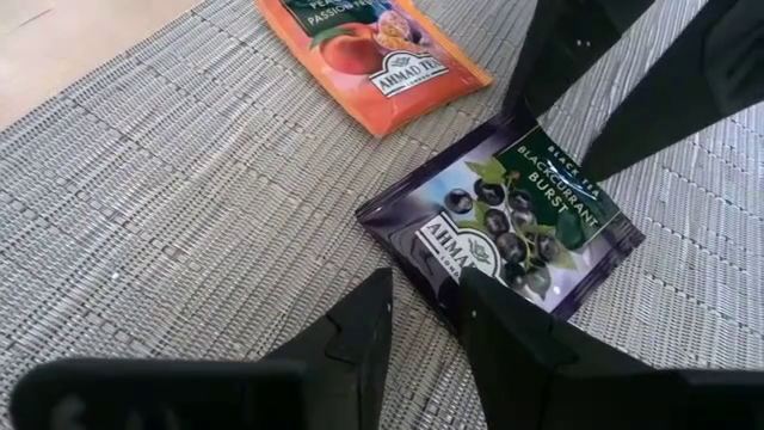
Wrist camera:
Give me the side offset to the orange sachet at (373, 48), measured from the fingertips.

Left: 15 millimeters.

can u tell if the black sachet at (507, 221) is left or right of gripper

Right.

Quick check: fingertips to the black sachet at (507, 221), along the approach axis, how far?

About 26 millimeters.

As viewed from the wrist camera, by how much is the black sachet at (507, 221) above or below the gripper's line?

Up: 10 millimeters.

Range to the orange sachet at (373, 48)?

About 157 millimeters.

